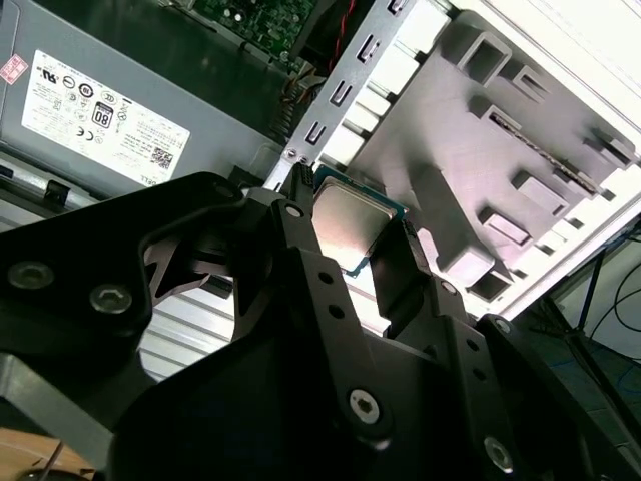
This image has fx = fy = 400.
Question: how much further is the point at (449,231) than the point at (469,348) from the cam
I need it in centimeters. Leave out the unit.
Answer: 19.7

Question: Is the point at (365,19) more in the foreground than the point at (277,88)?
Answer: Yes

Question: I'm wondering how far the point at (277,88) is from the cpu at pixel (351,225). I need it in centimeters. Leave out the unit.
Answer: 22.6

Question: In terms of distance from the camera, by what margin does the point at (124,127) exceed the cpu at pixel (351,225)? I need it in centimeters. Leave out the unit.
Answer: 5.5

